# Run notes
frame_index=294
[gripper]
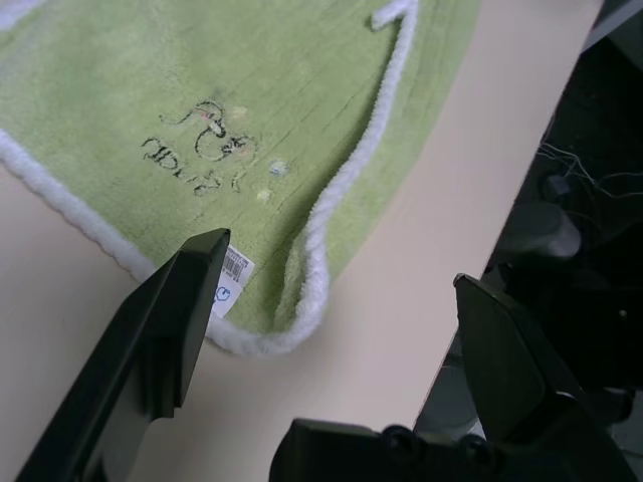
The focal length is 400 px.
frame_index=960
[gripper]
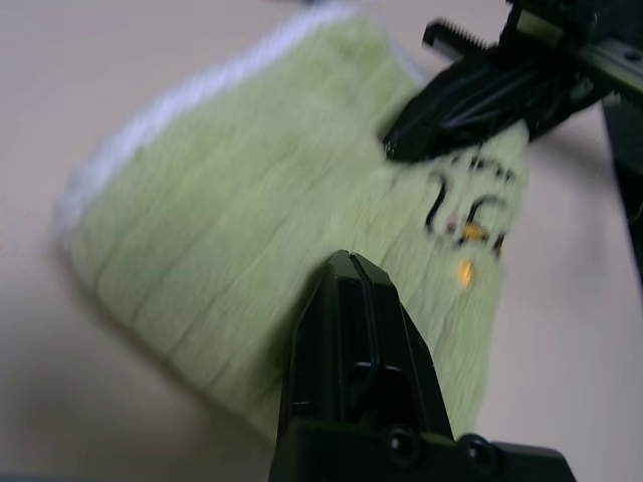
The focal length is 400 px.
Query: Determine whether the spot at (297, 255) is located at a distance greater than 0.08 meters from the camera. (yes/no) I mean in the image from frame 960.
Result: Yes
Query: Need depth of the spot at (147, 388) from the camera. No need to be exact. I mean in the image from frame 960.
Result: 0.13 meters
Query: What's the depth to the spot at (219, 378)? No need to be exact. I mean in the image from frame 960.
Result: 0.11 meters
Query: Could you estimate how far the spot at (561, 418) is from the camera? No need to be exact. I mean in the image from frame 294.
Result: 0.08 meters
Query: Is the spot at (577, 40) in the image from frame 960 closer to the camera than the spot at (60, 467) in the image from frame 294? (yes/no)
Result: No
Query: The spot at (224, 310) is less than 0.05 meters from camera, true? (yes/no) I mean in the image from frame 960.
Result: No
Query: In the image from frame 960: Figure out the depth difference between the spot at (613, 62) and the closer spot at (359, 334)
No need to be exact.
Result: 0.08 meters
